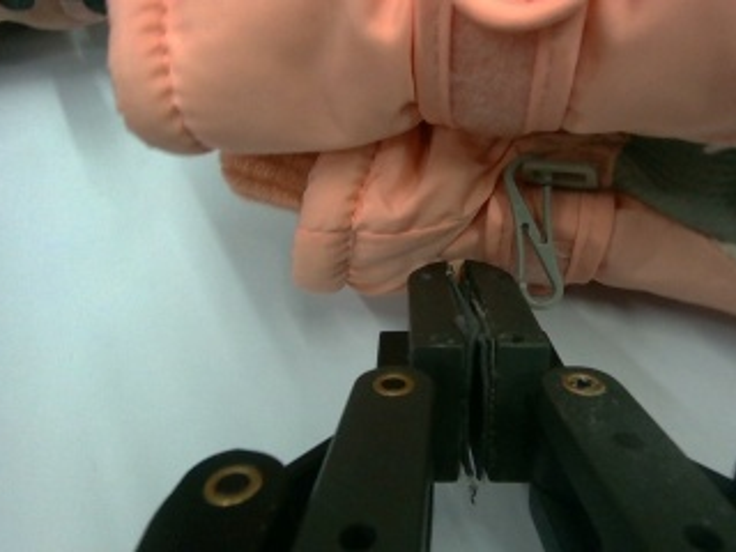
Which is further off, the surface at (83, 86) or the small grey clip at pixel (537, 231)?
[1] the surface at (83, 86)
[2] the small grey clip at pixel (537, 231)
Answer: 1
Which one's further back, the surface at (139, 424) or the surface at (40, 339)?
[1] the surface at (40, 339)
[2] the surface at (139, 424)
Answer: 1
